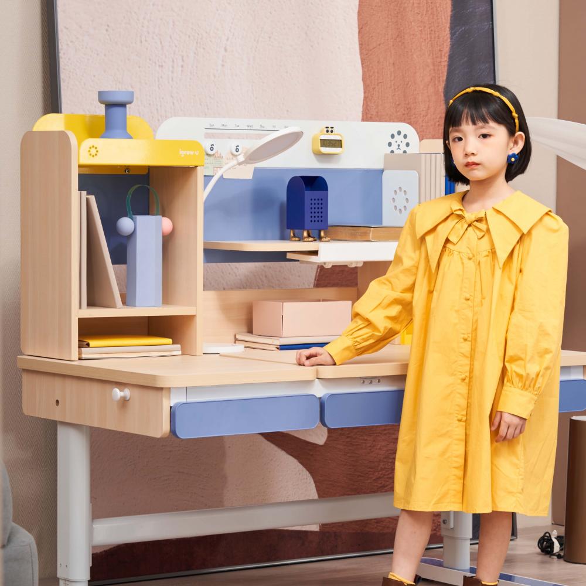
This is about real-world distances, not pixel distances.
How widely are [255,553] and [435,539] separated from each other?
2.36ft

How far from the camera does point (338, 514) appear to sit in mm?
4614

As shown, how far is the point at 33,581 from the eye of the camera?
314 cm

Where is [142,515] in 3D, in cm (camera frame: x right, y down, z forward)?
(-34, 50, 418)

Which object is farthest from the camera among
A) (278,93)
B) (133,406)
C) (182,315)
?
(278,93)

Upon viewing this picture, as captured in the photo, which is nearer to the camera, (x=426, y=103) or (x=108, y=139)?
(x=108, y=139)

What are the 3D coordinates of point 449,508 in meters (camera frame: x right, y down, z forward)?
(0.31, 0.42, 3.63)

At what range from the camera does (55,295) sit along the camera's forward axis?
12.6 feet

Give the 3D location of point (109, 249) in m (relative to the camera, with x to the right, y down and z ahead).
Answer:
(-0.42, -0.10, 4.31)

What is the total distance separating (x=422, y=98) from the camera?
220 inches

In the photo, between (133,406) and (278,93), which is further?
(278,93)

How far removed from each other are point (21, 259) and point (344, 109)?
5.28 ft

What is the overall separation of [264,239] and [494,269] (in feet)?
4.02

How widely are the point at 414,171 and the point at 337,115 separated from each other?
570mm

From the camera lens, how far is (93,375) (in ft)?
11.8

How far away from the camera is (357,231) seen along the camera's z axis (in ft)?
15.0

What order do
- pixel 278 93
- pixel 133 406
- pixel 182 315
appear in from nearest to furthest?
pixel 133 406
pixel 182 315
pixel 278 93

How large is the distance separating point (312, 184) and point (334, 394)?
39.4 inches

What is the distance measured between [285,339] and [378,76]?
1368mm

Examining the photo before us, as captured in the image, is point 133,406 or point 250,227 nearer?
point 133,406

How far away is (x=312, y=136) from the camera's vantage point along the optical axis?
4.83m

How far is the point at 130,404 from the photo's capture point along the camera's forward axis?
3459mm

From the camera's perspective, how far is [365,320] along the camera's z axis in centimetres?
384
